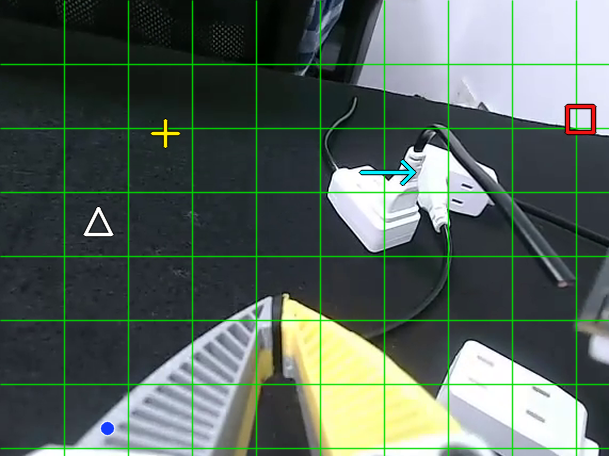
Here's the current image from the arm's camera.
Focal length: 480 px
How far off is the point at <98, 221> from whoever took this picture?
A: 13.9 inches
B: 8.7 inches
B

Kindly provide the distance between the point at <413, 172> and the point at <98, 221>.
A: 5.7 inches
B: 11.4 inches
A

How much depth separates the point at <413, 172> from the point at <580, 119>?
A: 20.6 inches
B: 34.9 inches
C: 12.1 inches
B

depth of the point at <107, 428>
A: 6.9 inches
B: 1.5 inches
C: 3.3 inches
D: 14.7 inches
C

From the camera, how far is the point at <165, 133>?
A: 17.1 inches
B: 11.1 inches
B

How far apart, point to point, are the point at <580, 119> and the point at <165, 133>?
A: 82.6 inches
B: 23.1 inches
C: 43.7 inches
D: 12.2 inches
C

